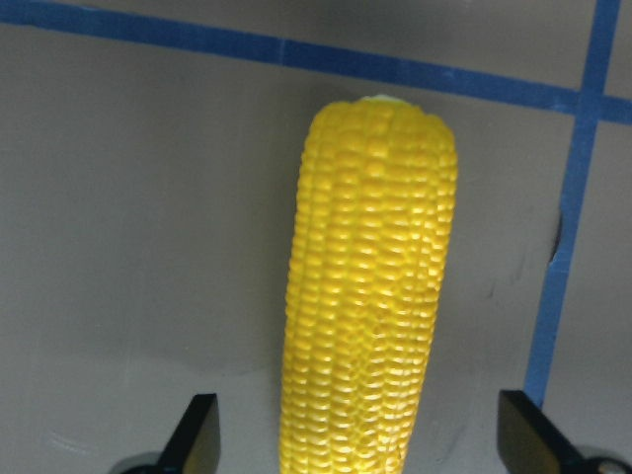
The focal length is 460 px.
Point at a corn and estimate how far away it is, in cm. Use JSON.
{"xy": [378, 178], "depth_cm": 13.0}
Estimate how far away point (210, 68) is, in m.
0.166
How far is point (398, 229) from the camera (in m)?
0.131
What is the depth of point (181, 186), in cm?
16.9
